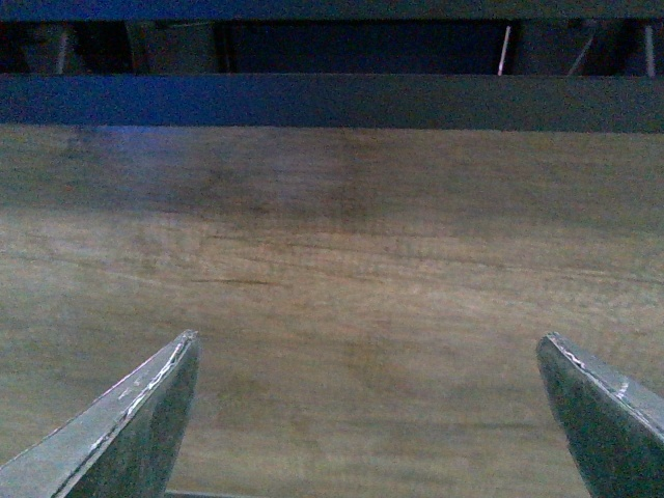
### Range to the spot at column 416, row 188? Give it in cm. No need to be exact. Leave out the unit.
26

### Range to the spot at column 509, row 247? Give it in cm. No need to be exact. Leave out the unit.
27

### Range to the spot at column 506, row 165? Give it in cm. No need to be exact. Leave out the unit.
25

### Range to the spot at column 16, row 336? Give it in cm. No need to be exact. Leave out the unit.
35

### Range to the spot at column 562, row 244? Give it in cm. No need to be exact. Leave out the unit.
27

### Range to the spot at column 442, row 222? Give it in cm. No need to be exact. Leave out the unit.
27

